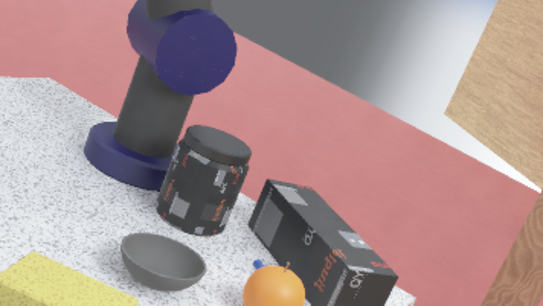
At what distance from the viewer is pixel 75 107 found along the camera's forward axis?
48.85 inches

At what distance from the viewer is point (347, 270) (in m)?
0.887

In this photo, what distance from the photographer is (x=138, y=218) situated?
0.972m

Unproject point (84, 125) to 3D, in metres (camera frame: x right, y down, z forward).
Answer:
(-0.256, -0.037, 1.185)

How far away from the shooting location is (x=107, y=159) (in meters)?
1.044

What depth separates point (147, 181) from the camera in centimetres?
104.9

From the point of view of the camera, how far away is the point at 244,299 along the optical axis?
2.754 ft

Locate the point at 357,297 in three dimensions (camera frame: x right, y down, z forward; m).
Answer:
(0.093, 0.156, 0.906)

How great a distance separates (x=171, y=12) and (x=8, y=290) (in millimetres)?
434

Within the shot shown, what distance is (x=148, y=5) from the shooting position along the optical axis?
101.9 cm

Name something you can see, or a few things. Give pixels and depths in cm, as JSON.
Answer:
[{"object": "box", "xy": [322, 255], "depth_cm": 92.9}, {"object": "bowl", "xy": [160, 261], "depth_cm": 87.7}]

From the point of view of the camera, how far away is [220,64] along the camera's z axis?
1.035 meters
